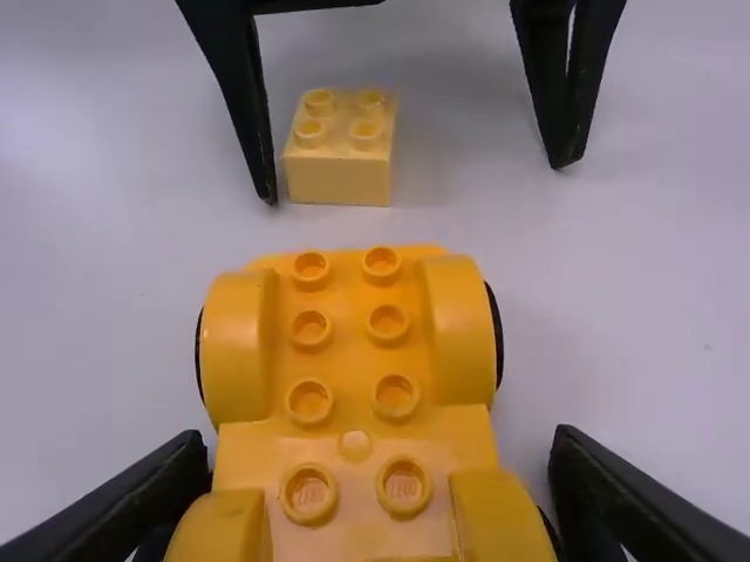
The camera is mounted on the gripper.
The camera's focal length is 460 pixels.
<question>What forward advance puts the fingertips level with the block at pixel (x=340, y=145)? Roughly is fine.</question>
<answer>about 7 centimeters</answer>
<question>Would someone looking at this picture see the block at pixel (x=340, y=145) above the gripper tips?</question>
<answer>yes</answer>
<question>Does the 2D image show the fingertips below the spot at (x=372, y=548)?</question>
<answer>no</answer>
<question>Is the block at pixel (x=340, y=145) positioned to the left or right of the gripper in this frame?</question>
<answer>left</answer>
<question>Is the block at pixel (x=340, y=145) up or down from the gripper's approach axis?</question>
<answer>up</answer>
